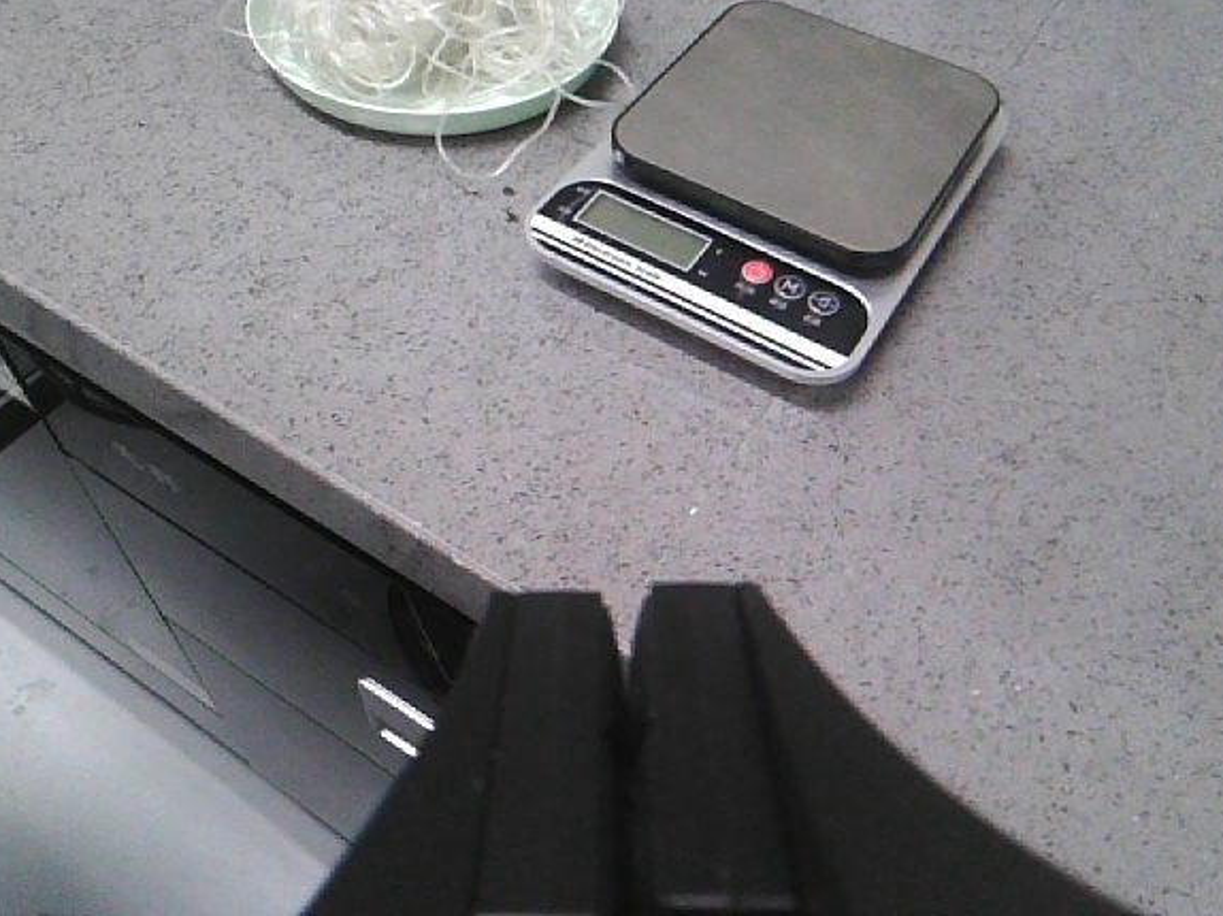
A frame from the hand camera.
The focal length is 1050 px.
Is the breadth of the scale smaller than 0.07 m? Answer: No
